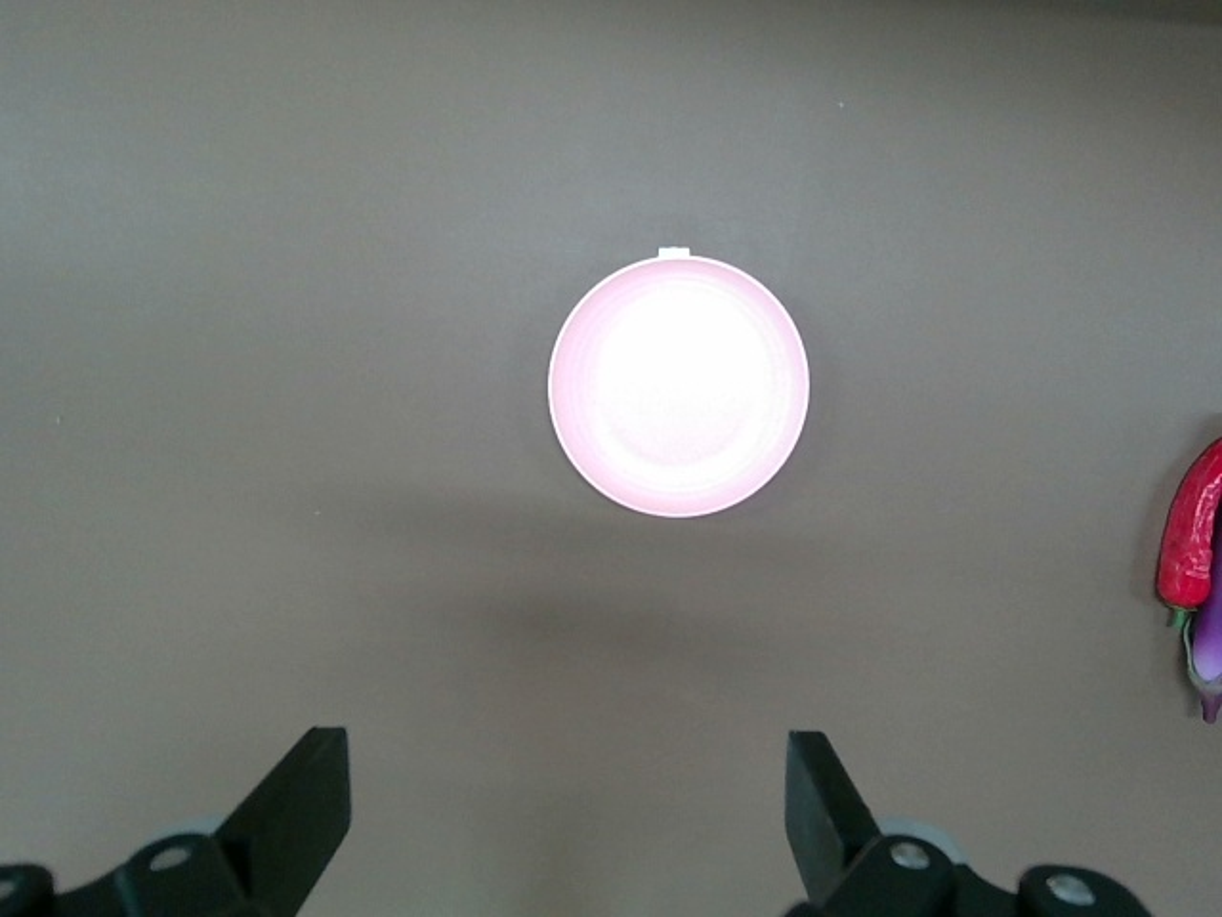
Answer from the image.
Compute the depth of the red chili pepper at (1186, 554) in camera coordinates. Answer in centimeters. 57.6 cm
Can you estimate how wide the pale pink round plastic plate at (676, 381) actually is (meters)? 0.199 m
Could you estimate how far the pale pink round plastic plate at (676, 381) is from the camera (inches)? 22.8 in
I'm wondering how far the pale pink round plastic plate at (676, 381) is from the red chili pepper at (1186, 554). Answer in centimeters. 42.3 cm
